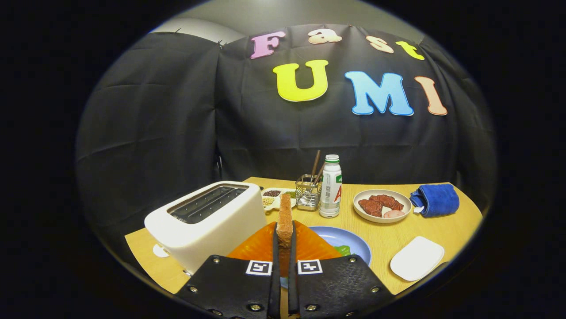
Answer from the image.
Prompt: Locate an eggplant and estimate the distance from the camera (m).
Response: No eggplant visible.

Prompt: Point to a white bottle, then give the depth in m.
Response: (330, 186), 0.359 m

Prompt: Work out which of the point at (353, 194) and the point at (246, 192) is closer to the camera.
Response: The point at (246, 192).

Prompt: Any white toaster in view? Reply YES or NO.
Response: YES.

